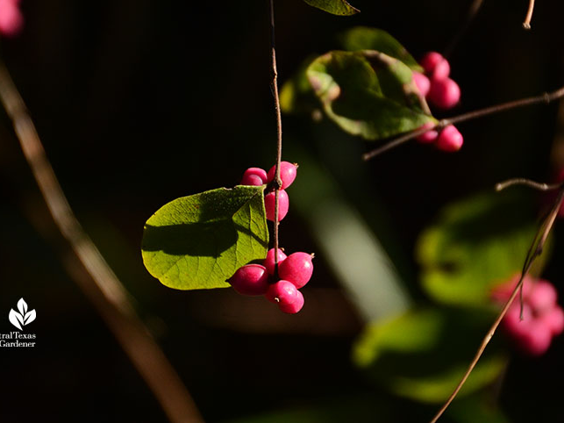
distance from camera to the berry cluster located at 439,100 in mm?
~179 millimetres

distance from camera to the green leaf located at 429,352 in mm?
~215 millimetres

distance from camera to pixel 457,226 in mm?
~215 millimetres

